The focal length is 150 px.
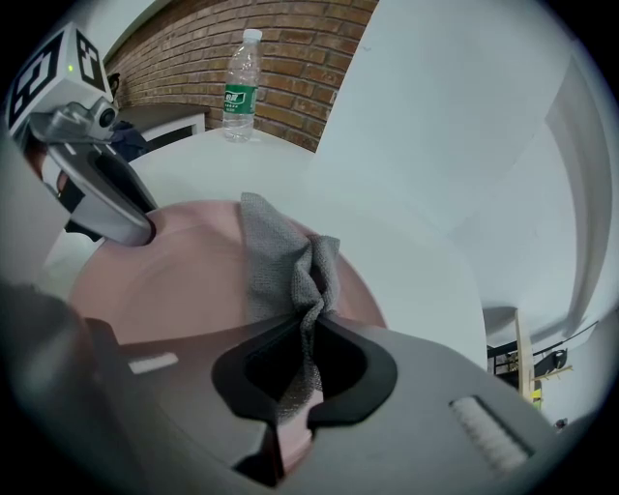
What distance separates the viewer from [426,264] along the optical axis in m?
0.219

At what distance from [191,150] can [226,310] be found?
0.302 metres

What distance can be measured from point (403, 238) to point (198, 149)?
42.6cm

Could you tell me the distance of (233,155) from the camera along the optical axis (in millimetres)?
232

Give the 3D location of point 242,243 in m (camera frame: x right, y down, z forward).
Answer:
(-0.064, 0.002, 0.133)

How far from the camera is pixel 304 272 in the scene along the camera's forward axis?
116mm

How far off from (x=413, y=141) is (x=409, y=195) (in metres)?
0.127

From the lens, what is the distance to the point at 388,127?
0.235 meters

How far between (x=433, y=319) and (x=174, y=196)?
0.391 metres

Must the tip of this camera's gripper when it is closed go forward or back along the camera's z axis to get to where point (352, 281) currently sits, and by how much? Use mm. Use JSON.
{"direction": "forward", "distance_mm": 20}

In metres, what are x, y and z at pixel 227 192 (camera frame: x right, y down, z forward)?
(-0.108, -0.065, 0.176)

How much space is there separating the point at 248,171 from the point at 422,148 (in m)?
0.348

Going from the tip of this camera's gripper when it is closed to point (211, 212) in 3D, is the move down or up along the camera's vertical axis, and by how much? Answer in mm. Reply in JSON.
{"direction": "up", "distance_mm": 79}

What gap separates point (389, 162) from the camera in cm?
28.3

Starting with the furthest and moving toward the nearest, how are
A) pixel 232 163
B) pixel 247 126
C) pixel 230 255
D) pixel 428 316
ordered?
pixel 247 126 → pixel 232 163 → pixel 428 316 → pixel 230 255

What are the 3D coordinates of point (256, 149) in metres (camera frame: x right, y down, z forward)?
(-0.108, -0.192, 0.266)

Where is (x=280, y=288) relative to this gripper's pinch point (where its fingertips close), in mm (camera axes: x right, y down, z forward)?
(-18, -12, 15)

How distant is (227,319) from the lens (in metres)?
0.097

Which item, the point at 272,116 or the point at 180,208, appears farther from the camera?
the point at 272,116

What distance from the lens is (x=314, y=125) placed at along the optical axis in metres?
0.438

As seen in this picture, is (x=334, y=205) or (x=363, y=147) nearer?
(x=334, y=205)

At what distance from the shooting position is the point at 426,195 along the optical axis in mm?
290

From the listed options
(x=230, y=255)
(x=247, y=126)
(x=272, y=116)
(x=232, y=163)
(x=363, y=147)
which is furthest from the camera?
(x=272, y=116)

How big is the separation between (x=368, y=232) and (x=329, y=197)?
0.086 meters

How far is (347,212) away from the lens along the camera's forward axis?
0.228m

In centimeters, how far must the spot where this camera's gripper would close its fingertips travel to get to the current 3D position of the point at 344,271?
5.4

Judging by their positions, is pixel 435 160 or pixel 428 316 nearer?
pixel 428 316
